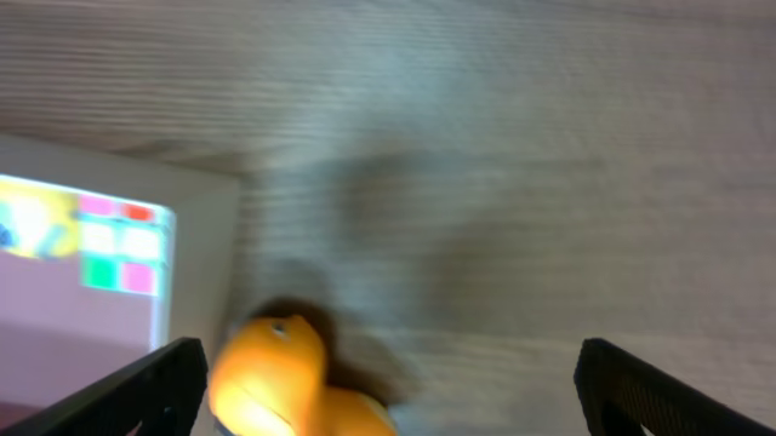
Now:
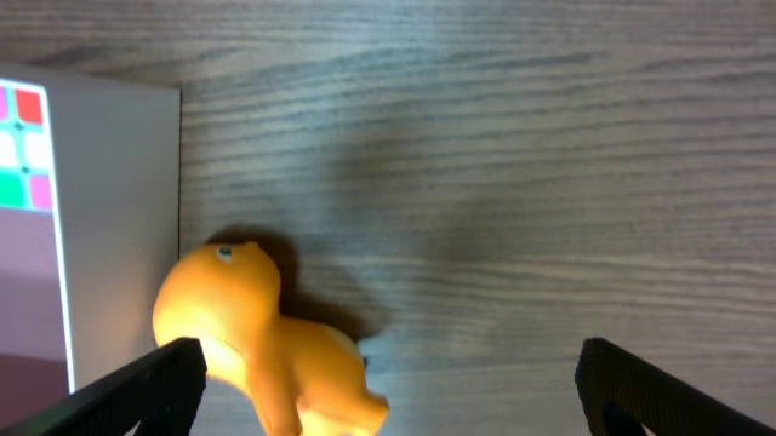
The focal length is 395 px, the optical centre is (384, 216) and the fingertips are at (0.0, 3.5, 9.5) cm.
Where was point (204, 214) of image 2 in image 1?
[255, 287]
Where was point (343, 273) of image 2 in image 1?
[377, 343]
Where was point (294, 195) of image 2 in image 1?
[334, 272]
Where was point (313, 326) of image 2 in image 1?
[350, 394]
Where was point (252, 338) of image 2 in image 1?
[301, 409]
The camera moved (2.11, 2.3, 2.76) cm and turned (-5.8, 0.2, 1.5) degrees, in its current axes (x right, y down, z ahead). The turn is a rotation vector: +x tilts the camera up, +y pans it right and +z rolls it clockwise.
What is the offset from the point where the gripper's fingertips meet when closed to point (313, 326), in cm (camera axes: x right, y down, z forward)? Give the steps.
In image 1: (350, 394)
Lens distortion: small
Without the rotation = (350, 394) rotated by (5.8, -0.2, -1.5) degrees = (354, 349)
Parallax in x = 354 - 313 = 41 px
Pixels from centre = 354 - 384 = -30 px
Depth = (focal length * move right - pixels from centre * move ahead) / parallax = (395 * 2.11 - (-30) * 2.76) / 41 = (833.45 - (-82.8)) / 41 = 916.25 / 41 = 22.3 cm
Right of the camera = (x - centre x) * depth / focal length = (313 - 384) * 22.3 / 395 = -4.0 cm
Down from the camera = (y - centre y) * depth / focal length = (326 - 216) * 22.3 / 395 = 6.2 cm
From the fingertips = (right, down, depth) - fingertips = (-4.0, 6.2, 22.3) - (0.0, 3.5, 9.5) = (-4.0, 2.7, 12.8) cm
Between the fingers? no
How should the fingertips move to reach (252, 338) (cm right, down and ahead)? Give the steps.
In image 1: (301, 409)
Lens distortion: small
Without the rotation = (301, 409) rotated by (5.8, -0.2, -1.5) degrees = (307, 364)
Parallax in x = 307 - 252 = 55 px
Pixels from centre = 307 - 384 = -77 px
Depth = (focal length * move right - pixels from centre * move ahead) / parallax = (395 * 2.11 - (-77) * 2.76) / 55 = (833.45 - (-212.52)) / 55 = 1045.97 / 55 = 19.0 cm
Right of the camera = (x - centre x) * depth / focal length = (252 - 384) * 19.0 / 395 = -6.3 cm
Down from the camera = (y - centre y) * depth / focal length = (338 - 216) * 19.0 / 395 = 5.9 cm
From the fingertips = (right, down, depth) - fingertips = (-6.3, 5.9, 19.0) - (0.0, 3.5, 9.5) = (-6.3, 2.4, 9.5) cm
Between the fingers? no
